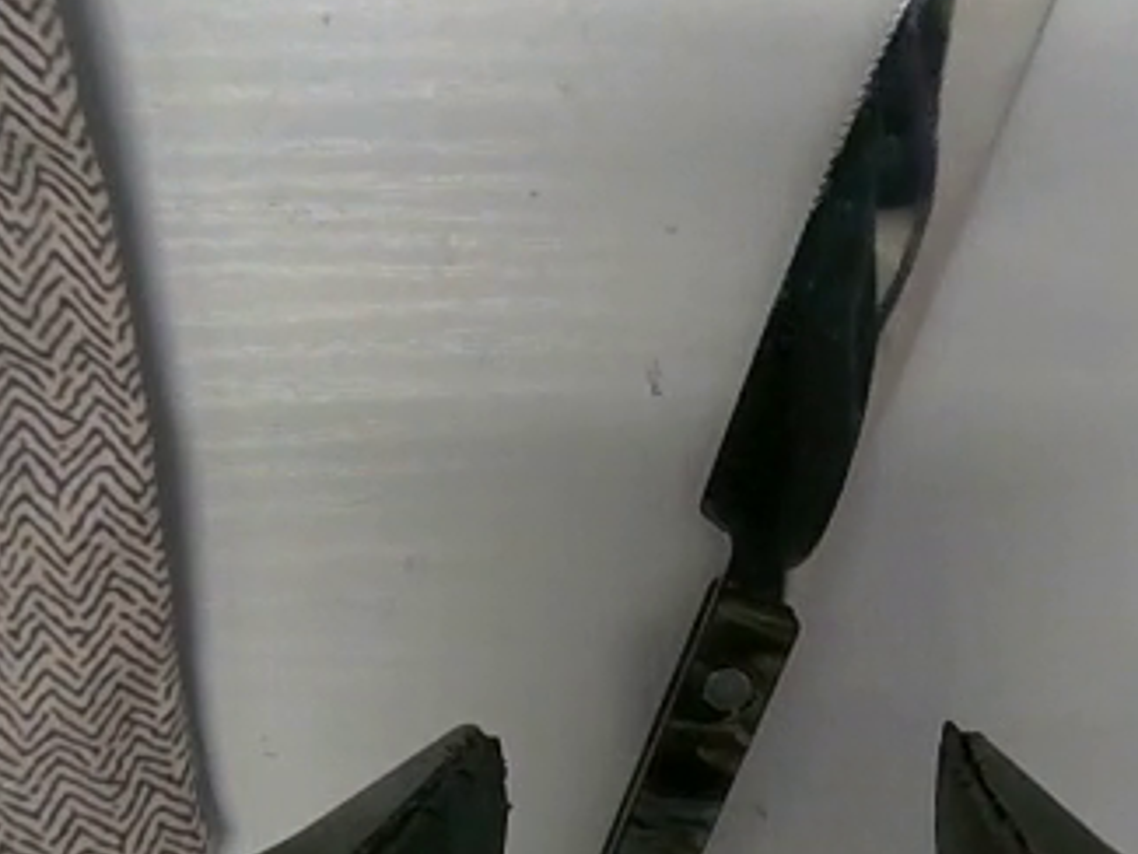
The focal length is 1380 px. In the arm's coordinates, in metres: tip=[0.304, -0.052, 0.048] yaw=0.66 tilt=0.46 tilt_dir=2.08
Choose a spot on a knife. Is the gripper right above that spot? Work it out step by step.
Knife: at (775, 449)
Spot straight below the gripper: (707, 625)
Offset right in the picture ≈ 0.008 m
Offset up in the picture ≈ 0.024 m
Picture right, in the arm's axes = (cos(yaw), sin(yaw)) = (cos(0.66), sin(0.66)) = (0.790, 0.613)
Picture up, in the arm's axes = (-sin(yaw), cos(yaw)) = (-0.613, 0.790)
Move = offset right × picture right + offset up × picture up = 0.008 × (0.790, 0.613) + 0.024 × (-0.613, 0.790) = (-0.008, 0.024) m
Target = tip + move = (0.304, -0.052) + (-0.008, 0.024) = (0.296, -0.028) m
Distance to move = √((-0.008)² + 0.024²) = 0.025 m
Lined up (within 0.02 m)? 0.025 ≥ 0.02, so no
